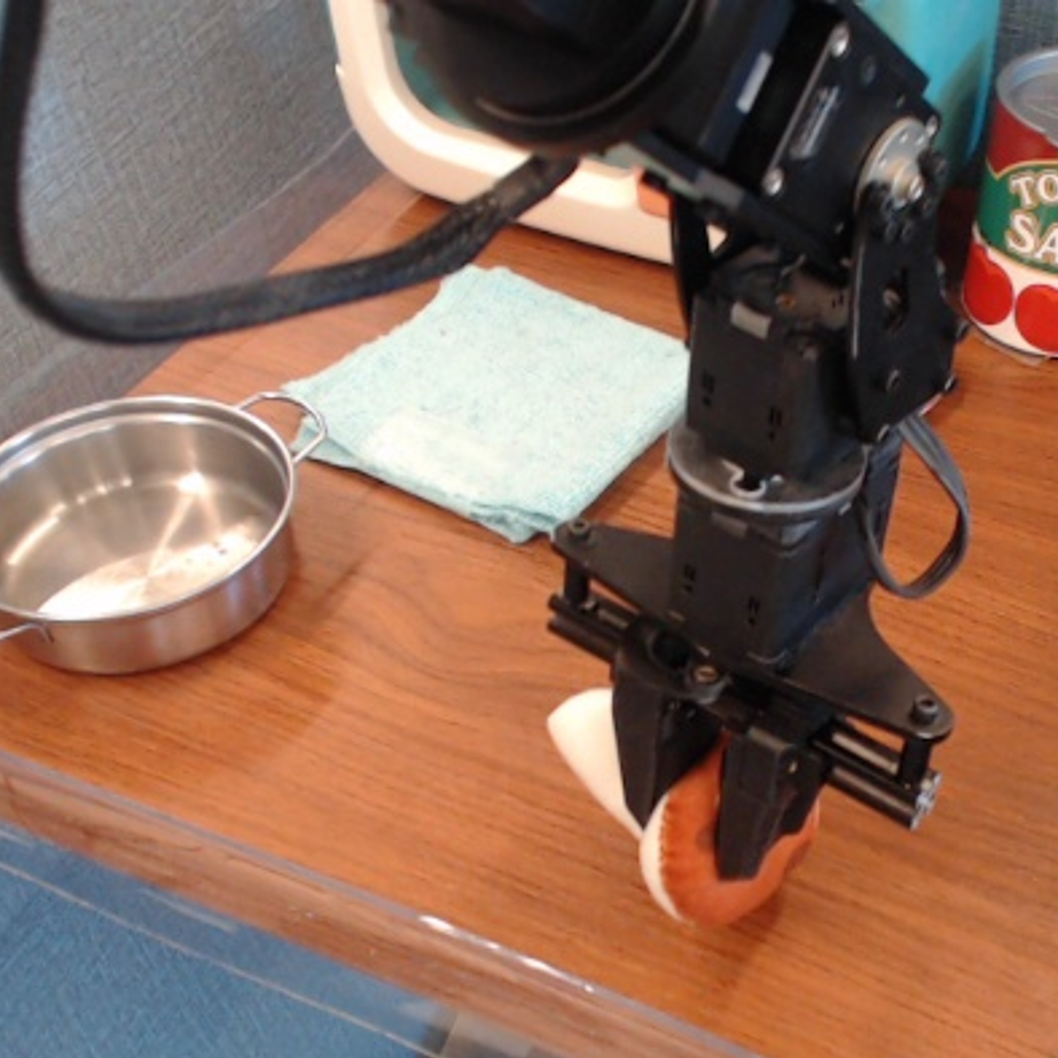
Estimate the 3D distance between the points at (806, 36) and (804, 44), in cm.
0.1
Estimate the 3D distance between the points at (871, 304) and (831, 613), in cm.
9.2
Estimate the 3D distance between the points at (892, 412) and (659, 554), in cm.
7.6
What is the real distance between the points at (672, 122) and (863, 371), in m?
0.075
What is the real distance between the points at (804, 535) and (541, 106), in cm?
13.2
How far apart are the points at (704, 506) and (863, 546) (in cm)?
5.4
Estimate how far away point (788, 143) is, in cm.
24.6
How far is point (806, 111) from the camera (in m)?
0.246
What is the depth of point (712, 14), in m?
0.202
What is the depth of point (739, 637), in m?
0.340
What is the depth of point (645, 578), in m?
0.359
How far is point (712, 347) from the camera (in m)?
0.305
